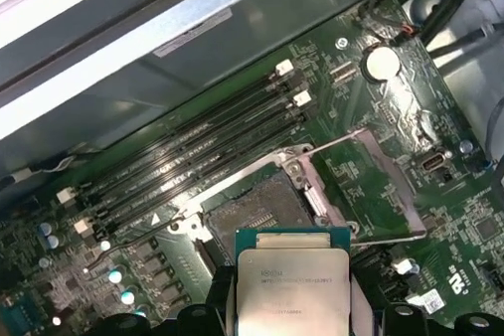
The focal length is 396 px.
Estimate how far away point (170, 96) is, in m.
0.21
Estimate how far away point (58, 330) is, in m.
0.24
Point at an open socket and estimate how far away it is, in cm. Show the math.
Location: (256, 208)
Opposite edges: (219, 242), (298, 196)
Span in the image = sqrt((298 - 219)^2 + (242 - 196)^2) = 91 px
True span ≈ 5.6 cm
Distance from the camera = focal length * true span / span in the image = 396 * 5.6 / 91 = 24.4 cm
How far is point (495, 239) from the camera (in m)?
0.25
